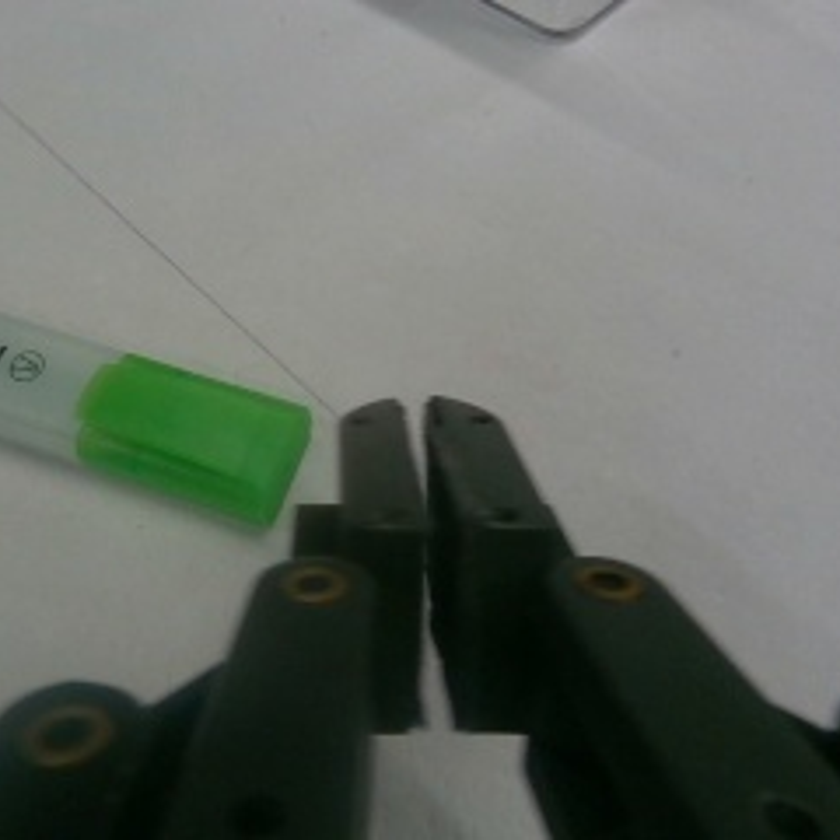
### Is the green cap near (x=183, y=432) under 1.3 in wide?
Yep

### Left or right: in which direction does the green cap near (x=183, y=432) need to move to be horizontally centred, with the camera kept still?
Right

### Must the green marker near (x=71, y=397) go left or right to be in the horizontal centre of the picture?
Right

